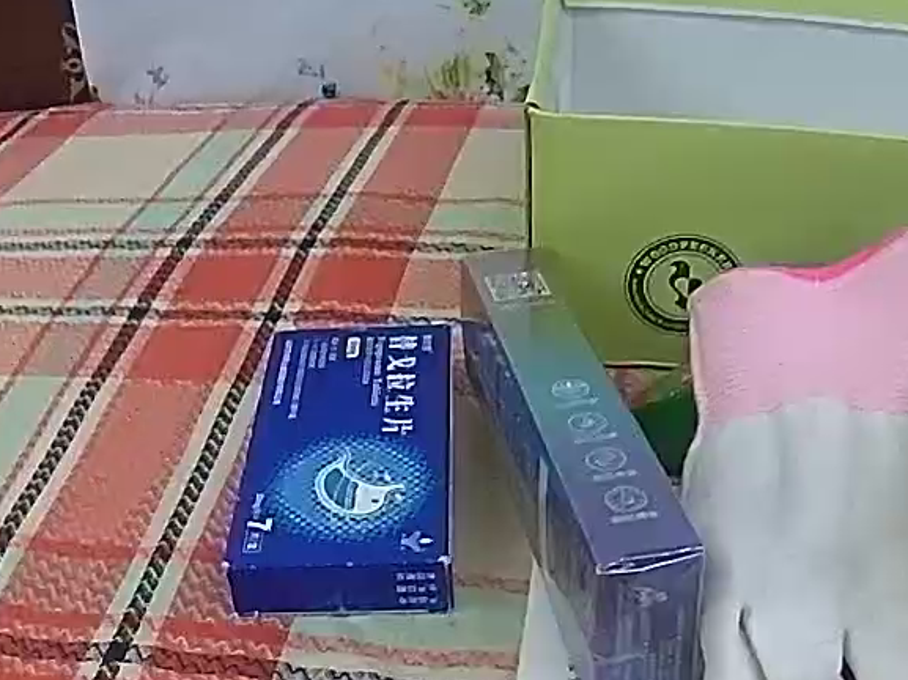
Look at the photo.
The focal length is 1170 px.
Does the blue medicine box at (x=340, y=523) surpass 1 inch in width? -> yes
camera to the blue medicine box at (x=340, y=523) distance pls
Give it in inches. Leave out the unit. -> 11
Give the depth of the long purple-blue box at (x=620, y=551) relative to the camera. Give it in inches. Leave out the unit. -> 9
